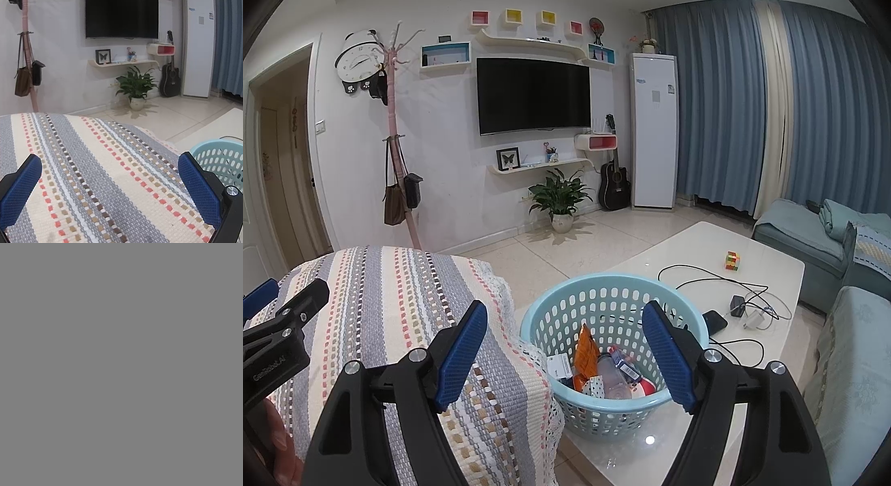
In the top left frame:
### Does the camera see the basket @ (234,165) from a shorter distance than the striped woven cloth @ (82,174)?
No

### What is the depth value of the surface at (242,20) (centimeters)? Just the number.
178.4

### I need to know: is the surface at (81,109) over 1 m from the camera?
Yes

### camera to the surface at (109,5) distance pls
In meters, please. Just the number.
1.591

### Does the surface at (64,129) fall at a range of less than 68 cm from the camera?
Yes

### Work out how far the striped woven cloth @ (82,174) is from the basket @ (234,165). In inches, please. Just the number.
17.8

